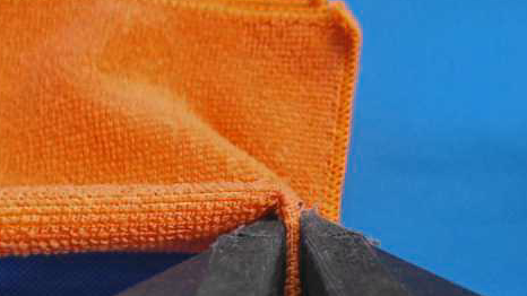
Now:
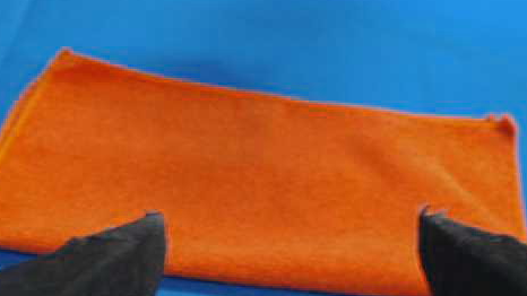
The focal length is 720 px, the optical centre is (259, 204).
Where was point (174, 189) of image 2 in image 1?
out of view
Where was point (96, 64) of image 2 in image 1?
out of view
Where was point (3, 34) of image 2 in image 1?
out of view
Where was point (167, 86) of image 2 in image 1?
out of view
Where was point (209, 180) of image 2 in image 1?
out of view
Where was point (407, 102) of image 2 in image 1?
out of view
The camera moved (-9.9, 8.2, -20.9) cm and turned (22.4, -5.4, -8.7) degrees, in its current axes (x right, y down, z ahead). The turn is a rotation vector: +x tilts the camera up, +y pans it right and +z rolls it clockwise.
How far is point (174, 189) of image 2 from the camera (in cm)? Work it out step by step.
Match in image 1: out of view, so can't triangulate
Depth by eye: about 39.2 cm
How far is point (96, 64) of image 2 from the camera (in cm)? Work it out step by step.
Match in image 1: out of view, so can't triangulate
Depth by eye: about 44.6 cm
